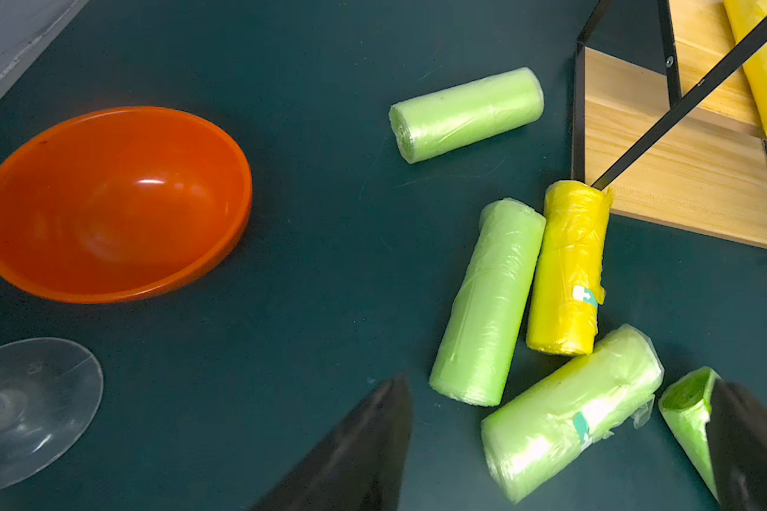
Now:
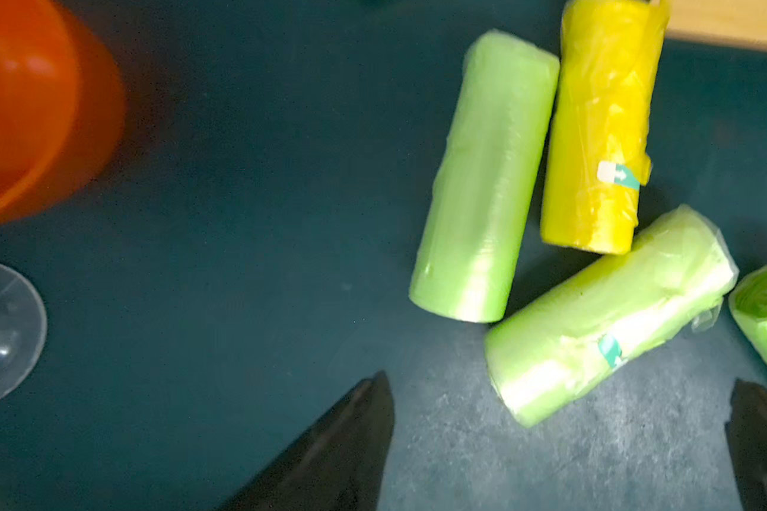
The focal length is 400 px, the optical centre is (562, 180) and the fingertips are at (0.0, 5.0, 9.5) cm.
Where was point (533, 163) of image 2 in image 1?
[526, 286]
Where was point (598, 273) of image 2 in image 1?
[569, 370]
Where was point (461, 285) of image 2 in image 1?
[475, 370]
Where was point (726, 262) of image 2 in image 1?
[656, 363]
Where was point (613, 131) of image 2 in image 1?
[582, 266]
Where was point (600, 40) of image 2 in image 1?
[574, 209]
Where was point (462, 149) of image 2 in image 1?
[482, 270]
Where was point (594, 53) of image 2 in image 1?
[570, 217]
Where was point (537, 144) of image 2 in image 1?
[529, 274]
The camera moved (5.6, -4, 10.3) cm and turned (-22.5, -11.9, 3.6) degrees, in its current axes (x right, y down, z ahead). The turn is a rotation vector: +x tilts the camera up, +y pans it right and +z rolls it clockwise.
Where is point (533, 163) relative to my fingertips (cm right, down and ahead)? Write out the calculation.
Same point in image 1: (526, 286)
Lens distortion: small
Without the rotation = (526, 286) rotated by (22.5, 11.9, -3.6) degrees = (612, 125)
Parallax in x = 612 - 533 = 79 px
Pixels from centre = 612 - 562 = 50 px
Depth = (focal length * move right - pixels from centre * move ahead) / parallax = (400 * 5.6 - 50 * 10.3) / 79 = (2240 - 515) / 79 = 1725 / 79 = 21.8 cm
Right of the camera = (x - centre x) * depth / focal length = (533 - 562) * 21.8 / 400 = -1.6 cm
Down from the camera = (y - centre y) * depth / focal length = (163 - 180) * 21.8 / 400 = -0.9 cm
Offset = (right, down, depth) - fingertips = (-1.6, -0.9, 21.8) - (0.0, 5.0, 9.5) = (-1.6, -5.9, 12.3) cm
Between the fingers? no
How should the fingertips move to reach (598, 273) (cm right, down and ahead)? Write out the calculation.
Same point in image 1: (569, 370)
Lens distortion: small, but non-square pixels can throw off triangulation
Estimated depth ~ 21.7 cm
Right of the camera ~ 2.0 cm
Down from the camera ~ 4.7 cm
Offset = (right, down, depth) - fingertips = (2.0, 4.7, 21.7) - (0.0, 5.0, 9.5) = (2.0, -0.3, 12.2) cm
Between the fingers? no
